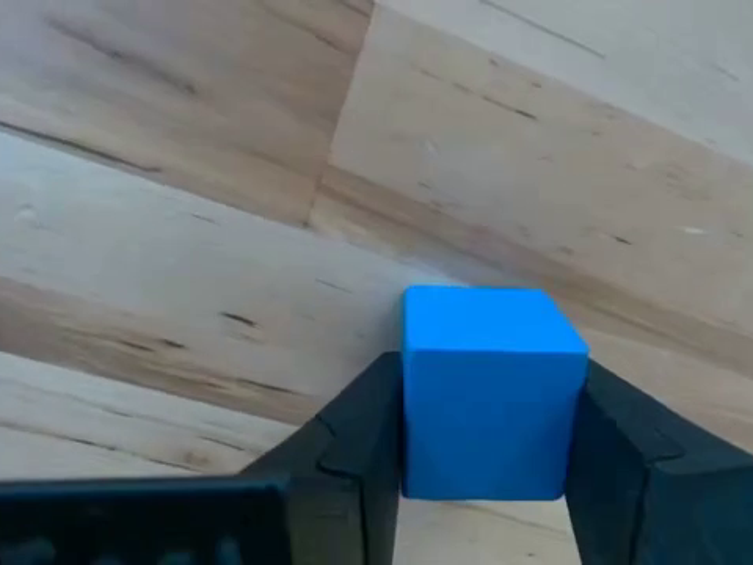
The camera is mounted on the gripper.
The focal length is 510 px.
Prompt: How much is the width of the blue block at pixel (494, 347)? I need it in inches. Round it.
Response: 1 in

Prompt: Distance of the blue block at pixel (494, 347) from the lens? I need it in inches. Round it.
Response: 3 in

